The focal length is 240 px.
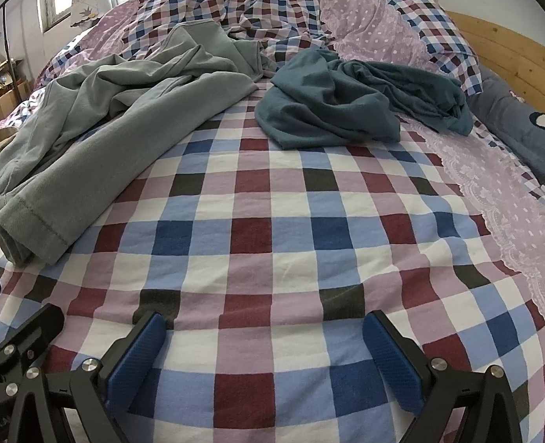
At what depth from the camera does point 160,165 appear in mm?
187

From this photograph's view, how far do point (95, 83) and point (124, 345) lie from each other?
403 mm

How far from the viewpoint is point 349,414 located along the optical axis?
0.068 metres

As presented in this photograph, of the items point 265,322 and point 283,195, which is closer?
point 265,322

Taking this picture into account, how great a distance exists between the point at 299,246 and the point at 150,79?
370mm

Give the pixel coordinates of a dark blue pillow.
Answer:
(536, 139)

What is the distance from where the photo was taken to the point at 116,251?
0.132m

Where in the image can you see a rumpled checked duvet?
(254, 6)

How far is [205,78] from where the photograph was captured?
0.229 meters

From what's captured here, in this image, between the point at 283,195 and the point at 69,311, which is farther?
the point at 283,195

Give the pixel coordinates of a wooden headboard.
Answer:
(516, 57)

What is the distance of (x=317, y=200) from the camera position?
16.5 centimetres

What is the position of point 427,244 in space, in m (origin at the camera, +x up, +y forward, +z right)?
(-0.013, 0.140, 0.106)

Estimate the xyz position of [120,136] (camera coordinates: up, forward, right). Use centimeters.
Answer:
(6.8, 15.0, -11.5)

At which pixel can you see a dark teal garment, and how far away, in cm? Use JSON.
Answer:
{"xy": [329, 104], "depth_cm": 21.6}

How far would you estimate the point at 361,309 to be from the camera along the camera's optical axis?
0.107 m

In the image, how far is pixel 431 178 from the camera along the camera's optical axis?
0.193 meters

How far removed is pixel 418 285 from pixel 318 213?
7.8cm

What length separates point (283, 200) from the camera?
163mm

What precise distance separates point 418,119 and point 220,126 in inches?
10.95

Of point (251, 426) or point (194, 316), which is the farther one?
point (194, 316)
